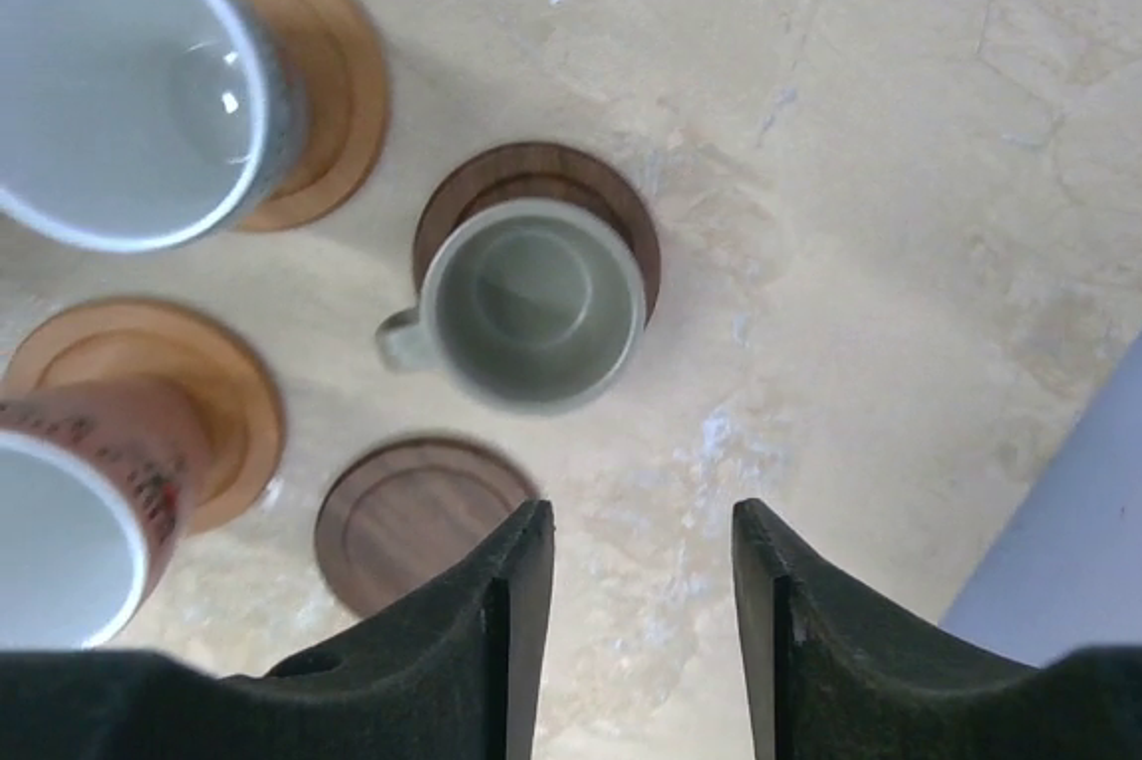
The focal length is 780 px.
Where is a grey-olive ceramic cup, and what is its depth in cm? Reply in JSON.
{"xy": [531, 308], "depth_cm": 28.3}
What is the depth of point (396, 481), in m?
0.301
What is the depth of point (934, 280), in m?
0.321
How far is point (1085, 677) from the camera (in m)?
0.036
